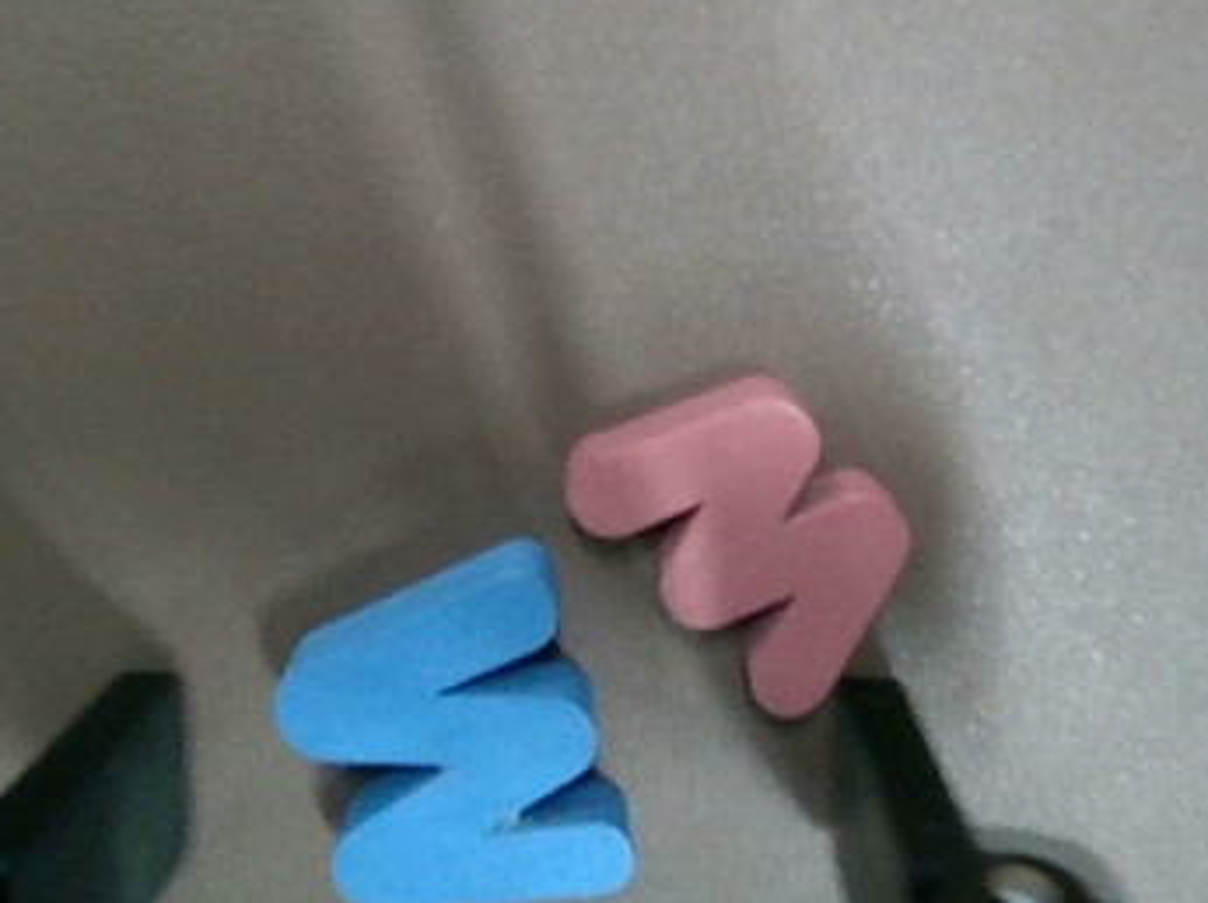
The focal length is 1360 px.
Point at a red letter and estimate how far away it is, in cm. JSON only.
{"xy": [737, 523], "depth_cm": 13.4}
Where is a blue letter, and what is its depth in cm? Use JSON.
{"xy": [463, 743], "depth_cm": 13.7}
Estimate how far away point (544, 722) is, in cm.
13.7
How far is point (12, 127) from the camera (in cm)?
13.2
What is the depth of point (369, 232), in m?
0.136
